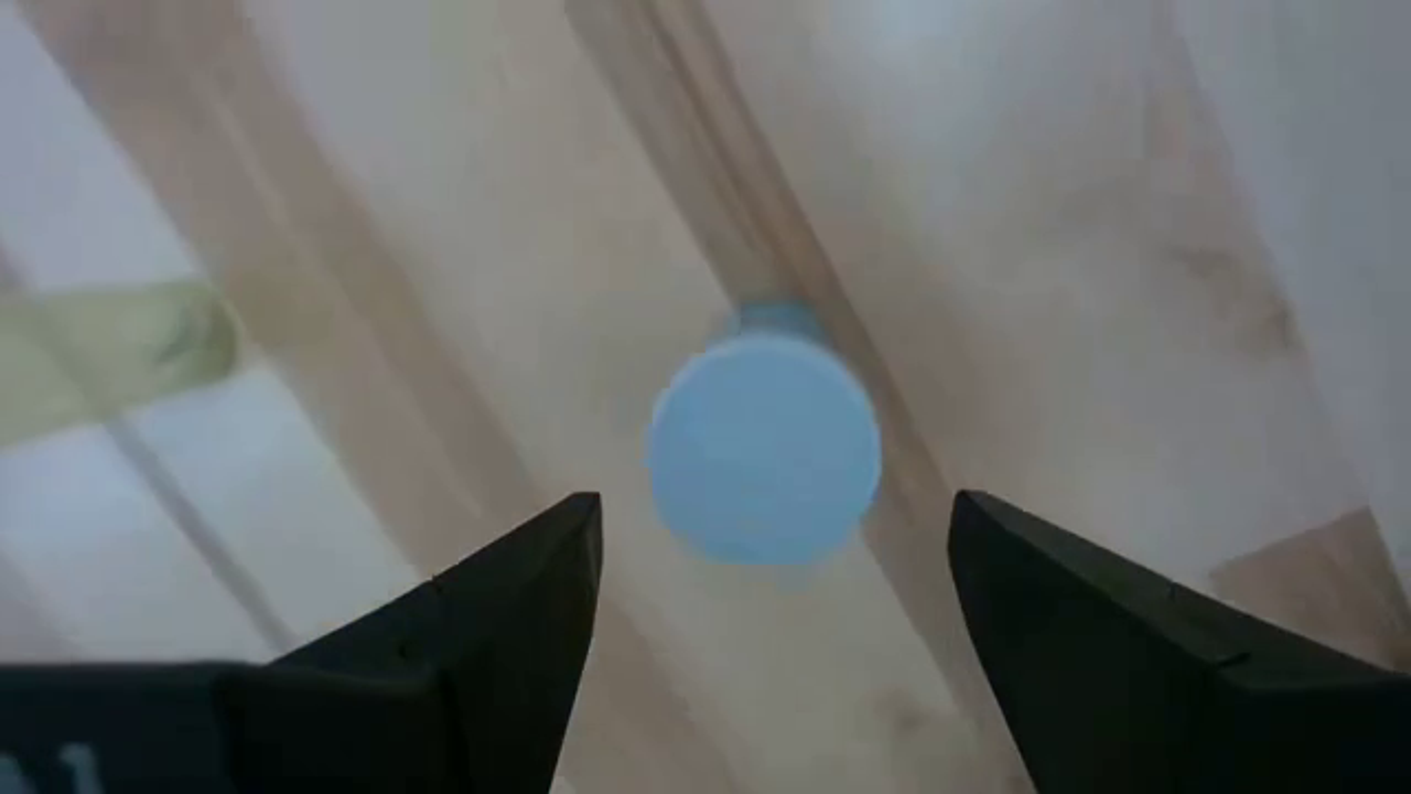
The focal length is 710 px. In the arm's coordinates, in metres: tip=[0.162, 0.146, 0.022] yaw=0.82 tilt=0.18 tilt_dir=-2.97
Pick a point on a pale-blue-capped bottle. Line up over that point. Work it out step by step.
Pale-blue-capped bottle: pixel (763, 451)
Where the gripper would land: (790, 460)
Offset right in the image ≈ -0.001 m
Offset up in the image ≈ 0.021 m
Image right, in the arm's axes = (cos(yaw), sin(yaw)) = (cos(0.82), sin(0.82)) = (0.682, 0.731)
Image up, in the arm's axes = (-sin(yaw), cos(yaw)) = (-0.731, 0.682)
Move = offset right · image right + offset up · image up = -0.001 · (0.682, 0.731) + 0.021 · (-0.731, 0.682) = (-0.016, 0.014) m
Target = tip + move = (0.162, 0.146) + (-0.016, 0.014) = (0.146, 0.160) m
Distance to move = √((-0.016)² + 0.014²) = 0.021 m
Lined up to begin with (within 0.02 m)? 0.021 ≥ 0.02, so no
